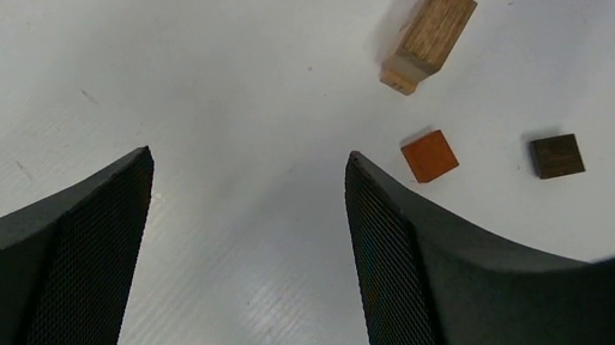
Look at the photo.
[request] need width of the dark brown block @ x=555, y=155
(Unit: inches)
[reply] 1.4 in
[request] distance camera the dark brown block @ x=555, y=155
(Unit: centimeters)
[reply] 34.8 cm
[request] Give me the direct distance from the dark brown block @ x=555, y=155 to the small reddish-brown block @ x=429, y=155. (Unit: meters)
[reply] 0.098 m
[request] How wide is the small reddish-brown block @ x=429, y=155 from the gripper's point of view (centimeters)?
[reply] 3.1 cm
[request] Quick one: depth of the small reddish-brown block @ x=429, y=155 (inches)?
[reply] 13.3 in
